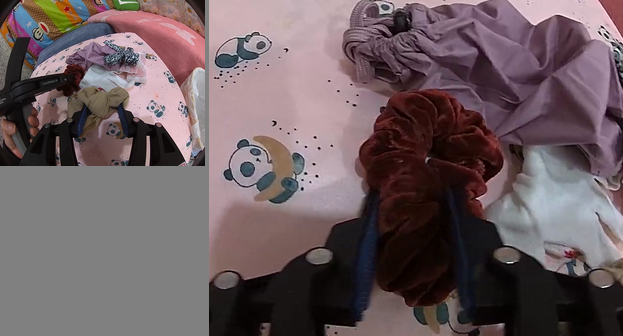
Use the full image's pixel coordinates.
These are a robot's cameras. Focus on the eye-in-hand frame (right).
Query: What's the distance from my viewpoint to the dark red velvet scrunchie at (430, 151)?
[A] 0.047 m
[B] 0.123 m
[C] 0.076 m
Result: B
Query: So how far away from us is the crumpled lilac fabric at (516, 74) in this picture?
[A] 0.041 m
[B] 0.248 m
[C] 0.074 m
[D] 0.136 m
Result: D
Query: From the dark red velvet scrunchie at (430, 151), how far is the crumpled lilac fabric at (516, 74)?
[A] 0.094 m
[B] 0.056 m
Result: B
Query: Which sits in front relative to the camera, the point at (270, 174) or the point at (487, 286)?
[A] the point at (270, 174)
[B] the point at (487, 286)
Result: B
